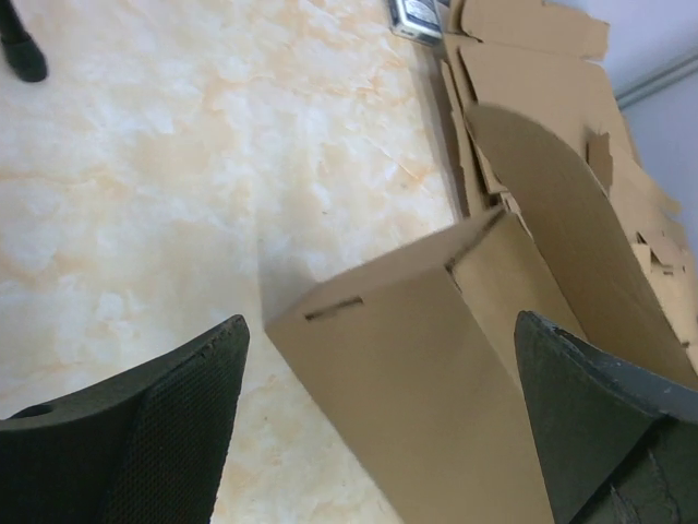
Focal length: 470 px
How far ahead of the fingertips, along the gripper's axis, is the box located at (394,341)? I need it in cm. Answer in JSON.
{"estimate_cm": 4.7}
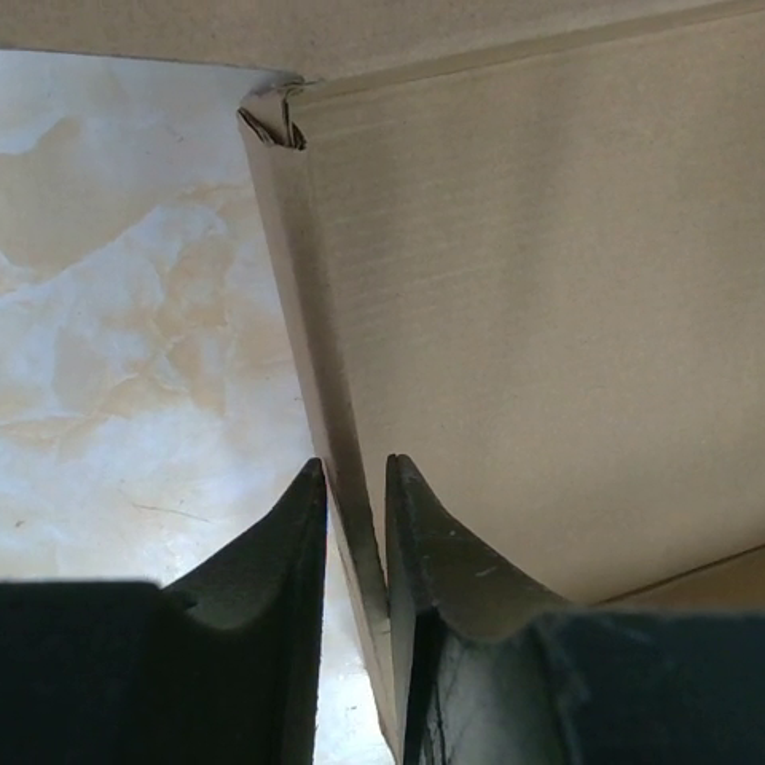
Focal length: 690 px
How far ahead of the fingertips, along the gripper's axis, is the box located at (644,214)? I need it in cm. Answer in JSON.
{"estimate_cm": 6.6}
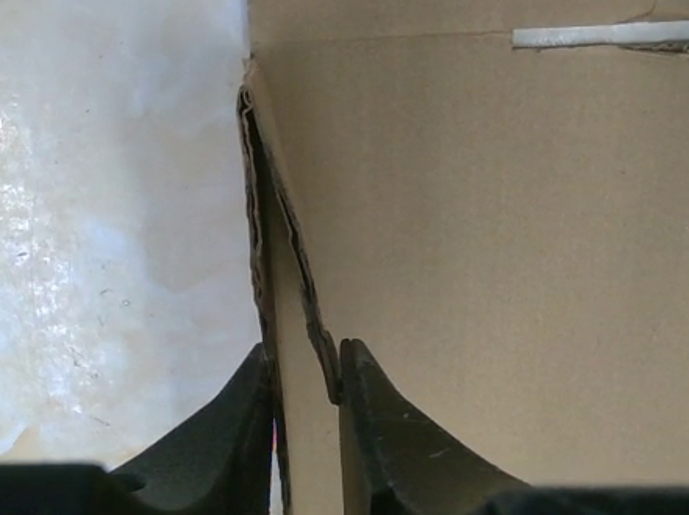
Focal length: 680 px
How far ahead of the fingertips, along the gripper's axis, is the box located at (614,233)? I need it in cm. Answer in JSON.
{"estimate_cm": 3.8}
